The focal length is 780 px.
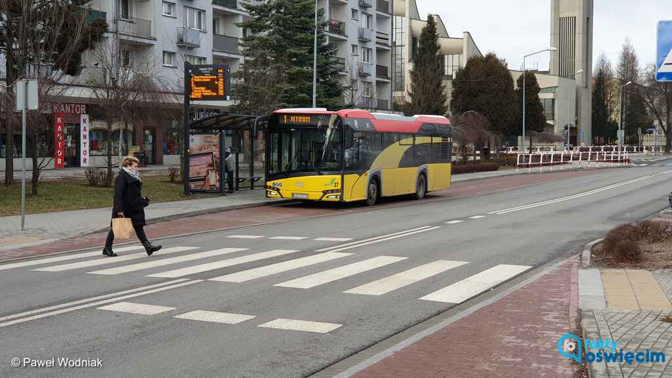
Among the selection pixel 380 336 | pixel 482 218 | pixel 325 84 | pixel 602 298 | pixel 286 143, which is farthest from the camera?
pixel 325 84

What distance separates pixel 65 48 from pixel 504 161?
135ft

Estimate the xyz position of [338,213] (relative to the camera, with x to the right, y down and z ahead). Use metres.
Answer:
(0.07, 0.72, 22.64)

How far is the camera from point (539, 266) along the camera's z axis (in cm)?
1241

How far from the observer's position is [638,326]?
7.40 metres

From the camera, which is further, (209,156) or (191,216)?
(209,156)

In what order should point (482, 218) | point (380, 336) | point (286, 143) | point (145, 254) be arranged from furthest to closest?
point (286, 143) → point (482, 218) → point (145, 254) → point (380, 336)

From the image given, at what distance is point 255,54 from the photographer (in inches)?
1492

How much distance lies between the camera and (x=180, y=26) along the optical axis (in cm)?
4903

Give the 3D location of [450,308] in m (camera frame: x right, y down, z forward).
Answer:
(1.33, 1.39, 9.05)

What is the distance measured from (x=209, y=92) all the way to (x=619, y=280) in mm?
19006

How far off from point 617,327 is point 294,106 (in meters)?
33.1

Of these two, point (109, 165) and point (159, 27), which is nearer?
point (109, 165)

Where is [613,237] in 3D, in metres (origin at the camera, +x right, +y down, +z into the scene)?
(4.68, 0.82, 13.08)

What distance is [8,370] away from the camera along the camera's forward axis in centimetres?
618

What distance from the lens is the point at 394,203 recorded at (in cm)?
2686

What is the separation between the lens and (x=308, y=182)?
2370cm

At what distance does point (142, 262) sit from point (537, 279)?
20.4 feet

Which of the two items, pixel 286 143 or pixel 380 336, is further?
pixel 286 143

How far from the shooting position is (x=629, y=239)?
13.1 meters

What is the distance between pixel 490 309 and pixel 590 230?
9.58 m

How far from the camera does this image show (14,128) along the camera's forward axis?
2467 centimetres

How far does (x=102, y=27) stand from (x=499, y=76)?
41.9 metres
